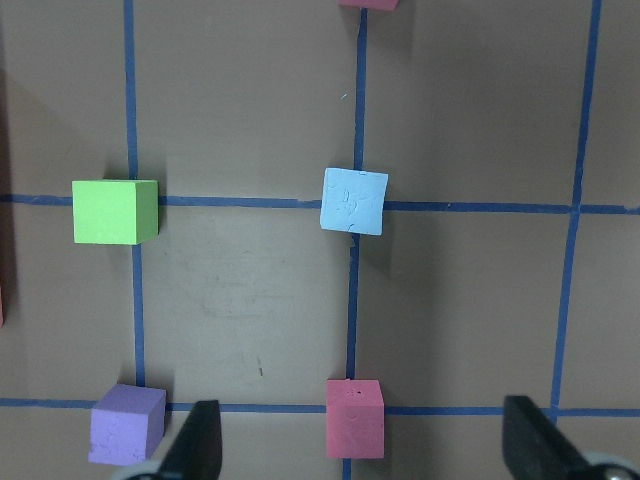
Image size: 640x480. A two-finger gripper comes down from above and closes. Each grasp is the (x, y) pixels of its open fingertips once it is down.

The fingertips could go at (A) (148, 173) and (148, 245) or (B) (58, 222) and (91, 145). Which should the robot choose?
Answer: A

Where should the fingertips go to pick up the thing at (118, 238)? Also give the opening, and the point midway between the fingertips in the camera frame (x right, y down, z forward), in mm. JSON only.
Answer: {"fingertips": [[107, 246], [132, 168]], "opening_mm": 87, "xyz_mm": [-213, -31, 478]}

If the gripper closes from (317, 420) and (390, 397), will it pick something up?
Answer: Yes

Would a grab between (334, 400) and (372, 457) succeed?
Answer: No

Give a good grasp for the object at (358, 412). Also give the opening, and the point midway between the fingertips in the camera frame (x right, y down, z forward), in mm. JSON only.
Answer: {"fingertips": [[318, 416], [389, 415]], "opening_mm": 78, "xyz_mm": [28, 196, 517]}

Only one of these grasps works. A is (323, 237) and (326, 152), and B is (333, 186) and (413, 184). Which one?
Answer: A

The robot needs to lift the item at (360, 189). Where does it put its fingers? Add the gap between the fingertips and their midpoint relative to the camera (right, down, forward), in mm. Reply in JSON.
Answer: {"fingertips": [[312, 194], [389, 202]], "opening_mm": 80, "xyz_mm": [24, -42, 482]}

